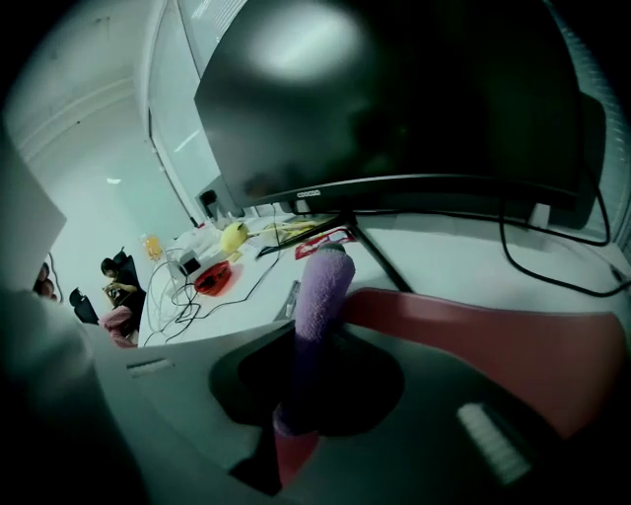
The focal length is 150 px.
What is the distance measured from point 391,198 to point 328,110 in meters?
0.232

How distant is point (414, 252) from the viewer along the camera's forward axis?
0.691 ft

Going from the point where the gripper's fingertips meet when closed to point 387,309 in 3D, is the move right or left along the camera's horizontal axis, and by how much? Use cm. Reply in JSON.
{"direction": "right", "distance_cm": 9.2}

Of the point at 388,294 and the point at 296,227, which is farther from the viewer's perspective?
the point at 296,227

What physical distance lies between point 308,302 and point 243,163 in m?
0.322

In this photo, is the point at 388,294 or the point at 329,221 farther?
the point at 329,221

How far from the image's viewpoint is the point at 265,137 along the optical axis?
0.206 metres

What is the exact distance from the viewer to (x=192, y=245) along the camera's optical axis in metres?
0.541

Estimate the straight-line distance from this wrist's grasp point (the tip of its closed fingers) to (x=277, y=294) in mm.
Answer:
145

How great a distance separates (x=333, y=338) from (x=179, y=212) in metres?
3.117

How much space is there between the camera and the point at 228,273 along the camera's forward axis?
1.079 feet

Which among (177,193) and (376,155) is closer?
(376,155)

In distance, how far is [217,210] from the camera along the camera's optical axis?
556 millimetres

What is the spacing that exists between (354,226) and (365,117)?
19.1 cm

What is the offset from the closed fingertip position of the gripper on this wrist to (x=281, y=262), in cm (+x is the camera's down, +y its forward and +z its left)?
(-2.4, 20.1, 5.9)

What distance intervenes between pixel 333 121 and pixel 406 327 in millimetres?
238

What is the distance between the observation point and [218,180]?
64.1 cm

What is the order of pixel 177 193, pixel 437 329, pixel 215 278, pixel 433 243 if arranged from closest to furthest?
1. pixel 437 329
2. pixel 433 243
3. pixel 215 278
4. pixel 177 193

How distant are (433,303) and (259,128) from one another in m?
0.349

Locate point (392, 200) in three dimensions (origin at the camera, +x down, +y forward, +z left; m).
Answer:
(-0.107, 0.300, -0.176)

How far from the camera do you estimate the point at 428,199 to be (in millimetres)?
254

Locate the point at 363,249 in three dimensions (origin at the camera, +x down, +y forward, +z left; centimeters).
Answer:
(0.0, 25.5, -8.8)

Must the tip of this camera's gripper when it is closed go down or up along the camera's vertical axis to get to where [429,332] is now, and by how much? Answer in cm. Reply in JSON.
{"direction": "down", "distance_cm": 3.1}

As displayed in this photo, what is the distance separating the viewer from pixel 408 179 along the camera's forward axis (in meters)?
0.131

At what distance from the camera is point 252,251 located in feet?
1.212

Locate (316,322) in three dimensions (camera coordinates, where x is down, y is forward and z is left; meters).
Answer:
(0.048, 0.092, -0.002)

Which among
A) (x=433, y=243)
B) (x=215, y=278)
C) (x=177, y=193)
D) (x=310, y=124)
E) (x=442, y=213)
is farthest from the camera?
(x=177, y=193)
